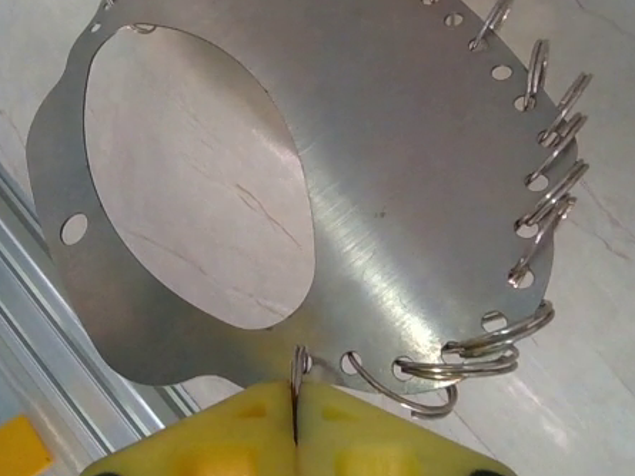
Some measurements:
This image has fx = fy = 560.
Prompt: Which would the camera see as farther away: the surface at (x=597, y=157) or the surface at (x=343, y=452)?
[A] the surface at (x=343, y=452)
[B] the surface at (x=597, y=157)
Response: B

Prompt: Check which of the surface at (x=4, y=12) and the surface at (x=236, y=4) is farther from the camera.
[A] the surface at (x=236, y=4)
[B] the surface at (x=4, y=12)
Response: B

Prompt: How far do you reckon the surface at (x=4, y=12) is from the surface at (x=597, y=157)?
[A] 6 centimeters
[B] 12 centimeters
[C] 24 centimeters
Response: C

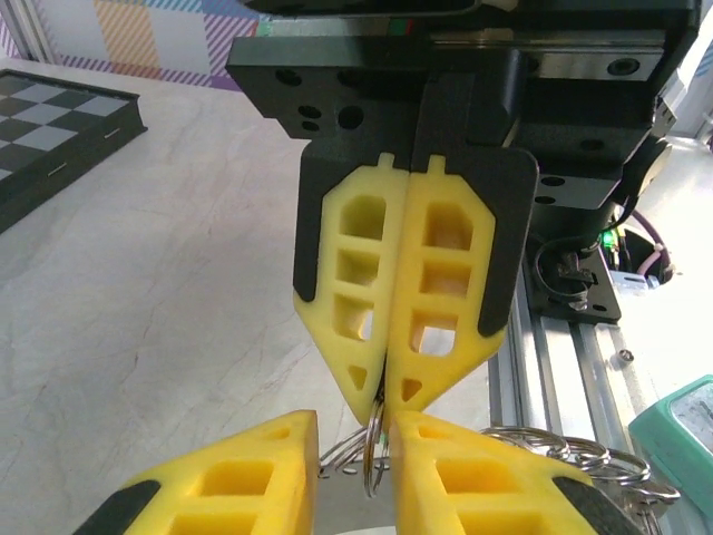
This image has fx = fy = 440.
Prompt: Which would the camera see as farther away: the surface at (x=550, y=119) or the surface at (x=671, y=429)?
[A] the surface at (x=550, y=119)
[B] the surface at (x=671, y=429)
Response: B

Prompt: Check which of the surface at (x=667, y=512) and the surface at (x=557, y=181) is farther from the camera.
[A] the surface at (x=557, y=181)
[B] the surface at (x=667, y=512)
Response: B

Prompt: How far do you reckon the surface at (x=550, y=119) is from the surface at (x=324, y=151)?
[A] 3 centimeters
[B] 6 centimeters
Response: B

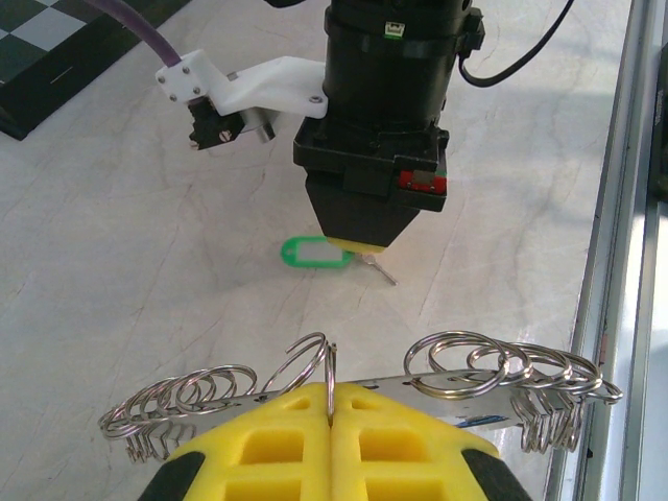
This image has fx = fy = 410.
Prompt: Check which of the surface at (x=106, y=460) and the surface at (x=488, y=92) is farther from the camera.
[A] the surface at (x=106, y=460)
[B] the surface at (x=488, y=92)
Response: B

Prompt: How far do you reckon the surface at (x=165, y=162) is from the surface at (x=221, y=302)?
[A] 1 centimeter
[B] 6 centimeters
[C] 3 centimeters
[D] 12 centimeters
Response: D

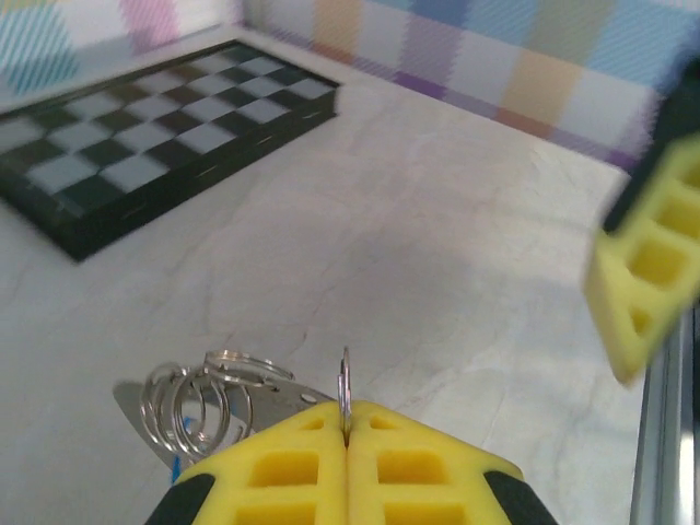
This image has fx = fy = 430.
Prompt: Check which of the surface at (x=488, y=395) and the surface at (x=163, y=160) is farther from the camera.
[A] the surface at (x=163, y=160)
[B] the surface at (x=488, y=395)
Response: A

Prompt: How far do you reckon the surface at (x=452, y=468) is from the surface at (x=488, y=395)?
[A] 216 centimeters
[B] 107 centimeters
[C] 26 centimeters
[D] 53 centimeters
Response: C

